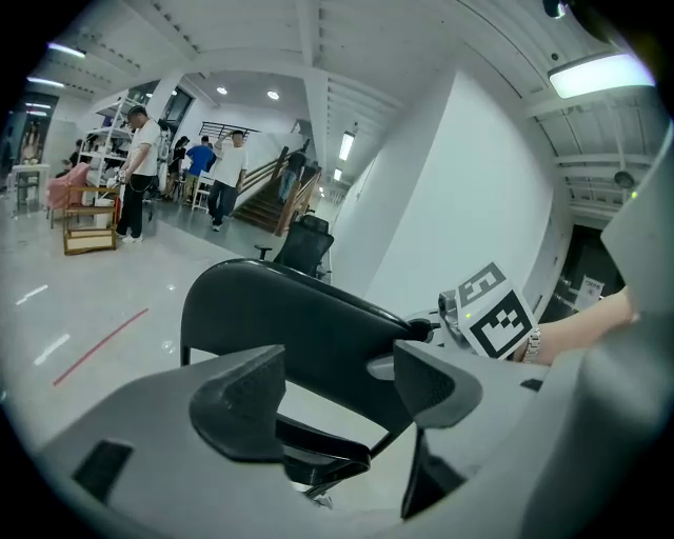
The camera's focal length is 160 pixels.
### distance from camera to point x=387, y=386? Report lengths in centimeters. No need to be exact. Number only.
19

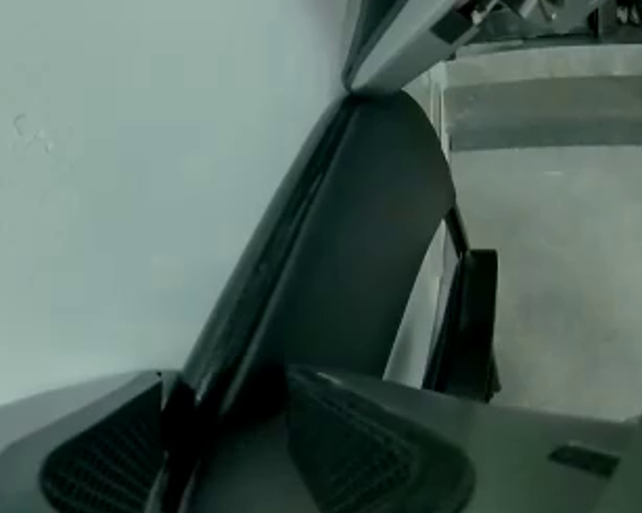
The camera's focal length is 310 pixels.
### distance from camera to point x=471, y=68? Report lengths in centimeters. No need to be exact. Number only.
140

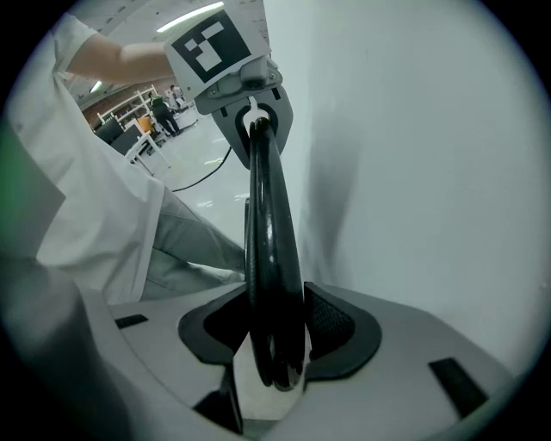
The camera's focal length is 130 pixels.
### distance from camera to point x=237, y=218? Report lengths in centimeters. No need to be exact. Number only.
121

